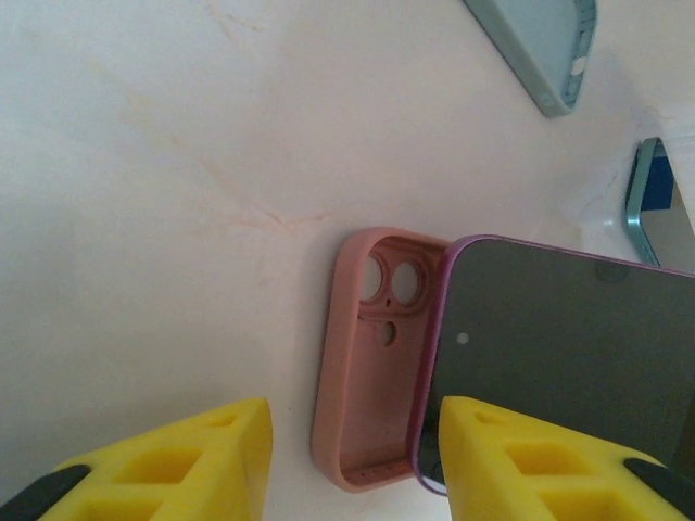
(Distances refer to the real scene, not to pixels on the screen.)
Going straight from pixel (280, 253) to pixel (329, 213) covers 1.9 centimeters.
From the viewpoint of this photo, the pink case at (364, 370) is 12.7 centimeters away.
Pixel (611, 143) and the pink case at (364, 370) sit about 22.3 centimeters from each other.
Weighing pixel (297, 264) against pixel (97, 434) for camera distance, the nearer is pixel (97, 434).
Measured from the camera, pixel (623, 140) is 26.4 centimeters away.
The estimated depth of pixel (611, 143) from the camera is 25.3 centimeters.
